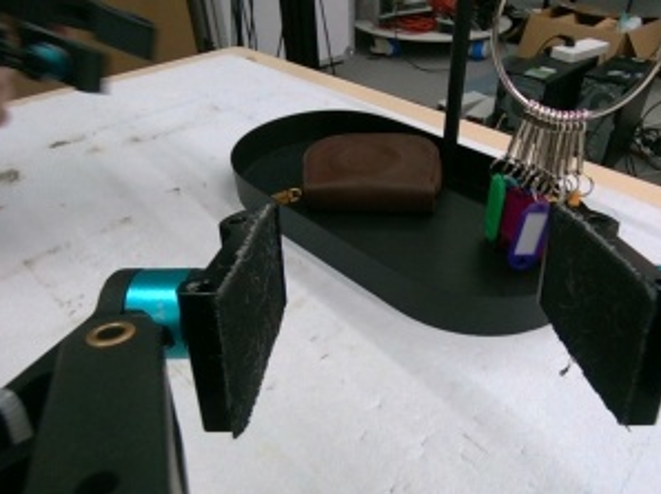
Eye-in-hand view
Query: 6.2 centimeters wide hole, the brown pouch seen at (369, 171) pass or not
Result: No
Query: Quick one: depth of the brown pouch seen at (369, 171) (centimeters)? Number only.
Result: 36.1
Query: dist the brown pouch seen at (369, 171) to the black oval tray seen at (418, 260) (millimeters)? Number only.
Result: 84
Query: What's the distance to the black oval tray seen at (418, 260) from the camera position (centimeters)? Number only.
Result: 32.3
